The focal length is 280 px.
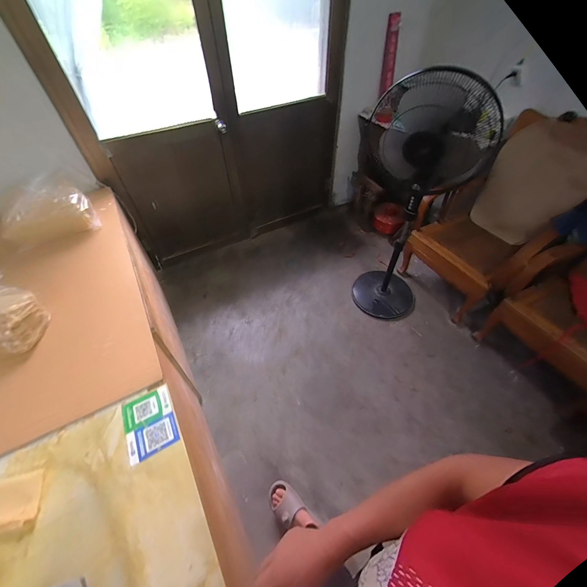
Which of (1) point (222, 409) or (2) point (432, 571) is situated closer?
(2) point (432, 571)

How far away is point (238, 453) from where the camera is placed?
1.268 m

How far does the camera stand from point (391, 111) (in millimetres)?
1032

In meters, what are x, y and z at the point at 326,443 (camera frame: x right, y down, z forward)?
(0.154, 0.703, 1.296)

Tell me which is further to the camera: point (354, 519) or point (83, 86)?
point (83, 86)

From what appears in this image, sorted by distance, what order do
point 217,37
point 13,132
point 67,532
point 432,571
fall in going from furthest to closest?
1. point 217,37
2. point 13,132
3. point 67,532
4. point 432,571

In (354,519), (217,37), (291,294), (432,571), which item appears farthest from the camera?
(291,294)

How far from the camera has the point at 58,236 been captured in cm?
116.8

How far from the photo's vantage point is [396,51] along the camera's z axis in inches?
66.95

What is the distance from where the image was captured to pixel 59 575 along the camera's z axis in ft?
1.786

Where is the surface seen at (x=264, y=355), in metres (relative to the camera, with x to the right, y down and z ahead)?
(-0.175, 0.372, 1.650)

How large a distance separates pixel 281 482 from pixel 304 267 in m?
1.262

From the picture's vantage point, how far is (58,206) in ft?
3.726

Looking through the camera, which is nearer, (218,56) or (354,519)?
(354,519)

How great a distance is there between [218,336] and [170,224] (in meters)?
0.851

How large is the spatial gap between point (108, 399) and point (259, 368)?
79.0 centimetres

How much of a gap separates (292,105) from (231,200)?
85.4 centimetres

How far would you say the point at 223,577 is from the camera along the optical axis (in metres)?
0.542

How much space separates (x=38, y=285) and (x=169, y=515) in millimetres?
1123

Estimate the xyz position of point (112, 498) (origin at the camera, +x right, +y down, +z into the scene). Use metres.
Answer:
(-0.408, 0.462, 0.625)

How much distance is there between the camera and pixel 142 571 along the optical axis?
0.547m

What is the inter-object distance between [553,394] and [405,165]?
47.29 inches

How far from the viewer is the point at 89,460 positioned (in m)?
0.669
